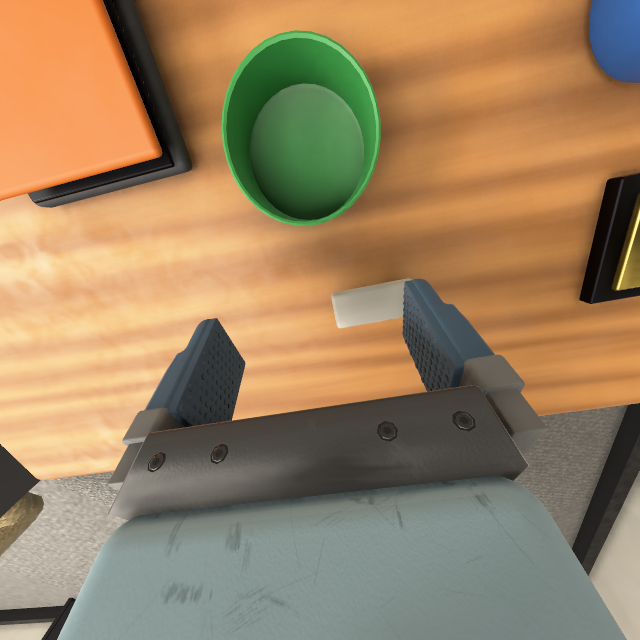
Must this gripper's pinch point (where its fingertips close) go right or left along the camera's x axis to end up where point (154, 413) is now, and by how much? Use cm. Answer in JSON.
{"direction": "left", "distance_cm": 5.4}

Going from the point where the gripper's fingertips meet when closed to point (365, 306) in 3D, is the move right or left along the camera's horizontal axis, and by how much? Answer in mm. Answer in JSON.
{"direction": "right", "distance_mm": 37}

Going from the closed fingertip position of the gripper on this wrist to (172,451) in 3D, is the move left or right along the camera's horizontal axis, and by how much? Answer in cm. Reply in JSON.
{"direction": "left", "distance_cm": 3.7}

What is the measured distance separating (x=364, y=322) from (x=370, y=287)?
0.089 ft

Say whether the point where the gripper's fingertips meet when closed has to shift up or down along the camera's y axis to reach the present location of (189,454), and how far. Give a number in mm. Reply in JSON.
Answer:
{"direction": "down", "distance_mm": 32}

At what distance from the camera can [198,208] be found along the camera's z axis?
198 mm

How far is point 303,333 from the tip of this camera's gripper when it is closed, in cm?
11.2

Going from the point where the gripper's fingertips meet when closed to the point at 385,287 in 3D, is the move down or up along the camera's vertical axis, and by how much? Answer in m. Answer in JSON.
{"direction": "up", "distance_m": 0.028}

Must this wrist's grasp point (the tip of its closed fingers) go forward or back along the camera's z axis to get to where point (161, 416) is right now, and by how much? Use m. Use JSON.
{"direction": "back", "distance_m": 0.049}

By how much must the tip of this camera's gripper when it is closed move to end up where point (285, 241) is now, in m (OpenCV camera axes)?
(-0.027, -0.071, 0.075)

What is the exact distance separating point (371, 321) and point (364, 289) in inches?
1.02

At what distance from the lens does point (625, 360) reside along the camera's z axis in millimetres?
247

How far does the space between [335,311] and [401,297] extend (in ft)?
0.163

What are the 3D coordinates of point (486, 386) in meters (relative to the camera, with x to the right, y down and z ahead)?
(0.046, 0.018, 0.067)

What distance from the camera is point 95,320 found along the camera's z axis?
0.241m

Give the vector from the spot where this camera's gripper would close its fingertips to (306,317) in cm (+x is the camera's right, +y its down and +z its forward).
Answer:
(-1.1, -0.6, 10.4)

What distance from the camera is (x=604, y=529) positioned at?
149.3 centimetres

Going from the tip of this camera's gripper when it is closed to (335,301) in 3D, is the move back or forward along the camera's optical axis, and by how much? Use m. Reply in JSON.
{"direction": "forward", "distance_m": 0.048}

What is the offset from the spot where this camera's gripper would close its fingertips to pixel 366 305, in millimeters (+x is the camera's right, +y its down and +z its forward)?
(38, -15, 49)

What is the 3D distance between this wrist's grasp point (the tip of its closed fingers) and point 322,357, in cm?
12.7
